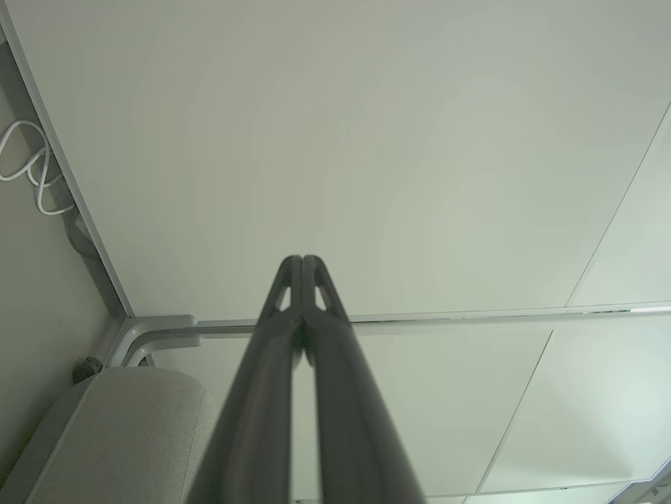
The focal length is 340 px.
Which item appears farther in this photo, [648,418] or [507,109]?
[648,418]

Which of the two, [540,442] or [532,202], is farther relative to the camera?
[540,442]

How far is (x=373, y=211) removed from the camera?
2.456 feet

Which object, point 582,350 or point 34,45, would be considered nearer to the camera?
point 34,45

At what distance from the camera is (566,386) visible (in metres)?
1.151

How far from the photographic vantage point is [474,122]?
0.654 metres

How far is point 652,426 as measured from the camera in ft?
4.460

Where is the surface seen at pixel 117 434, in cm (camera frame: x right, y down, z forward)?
(-36.3, 30.6, 54.4)

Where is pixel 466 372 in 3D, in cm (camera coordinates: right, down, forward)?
(40.4, 37.3, 109.1)

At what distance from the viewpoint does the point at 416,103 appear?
0.624 metres

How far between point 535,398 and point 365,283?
0.787 meters

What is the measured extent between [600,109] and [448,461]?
1.368m

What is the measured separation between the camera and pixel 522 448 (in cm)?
138.8

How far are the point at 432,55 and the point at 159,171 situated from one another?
21.65 inches

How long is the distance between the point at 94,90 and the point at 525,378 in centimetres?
135.4

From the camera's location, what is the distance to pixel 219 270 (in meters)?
0.808

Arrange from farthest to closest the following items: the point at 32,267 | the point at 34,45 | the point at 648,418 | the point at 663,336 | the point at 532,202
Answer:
the point at 648,418
the point at 663,336
the point at 532,202
the point at 32,267
the point at 34,45

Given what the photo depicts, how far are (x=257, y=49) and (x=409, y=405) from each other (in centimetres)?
113.2

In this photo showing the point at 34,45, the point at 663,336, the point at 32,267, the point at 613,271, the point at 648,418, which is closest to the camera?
the point at 34,45

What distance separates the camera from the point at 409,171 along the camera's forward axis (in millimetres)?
702

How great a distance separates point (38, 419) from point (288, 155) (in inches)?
28.31

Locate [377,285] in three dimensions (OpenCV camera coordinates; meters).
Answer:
(0.106, 0.083, 0.874)

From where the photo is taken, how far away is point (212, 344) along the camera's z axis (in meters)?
0.961
